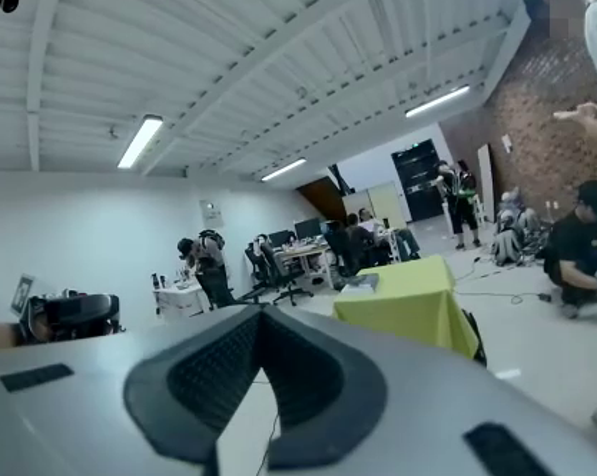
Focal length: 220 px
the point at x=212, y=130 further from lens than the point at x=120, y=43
yes
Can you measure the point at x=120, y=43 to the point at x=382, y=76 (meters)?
3.03 m
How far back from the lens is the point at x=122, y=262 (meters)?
2.65 m
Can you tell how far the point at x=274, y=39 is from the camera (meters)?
1.45 m
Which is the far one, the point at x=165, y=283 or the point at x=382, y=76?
the point at x=165, y=283
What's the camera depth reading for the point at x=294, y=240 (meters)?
4.78 m
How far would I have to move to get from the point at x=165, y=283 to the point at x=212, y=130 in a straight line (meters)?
2.56 m
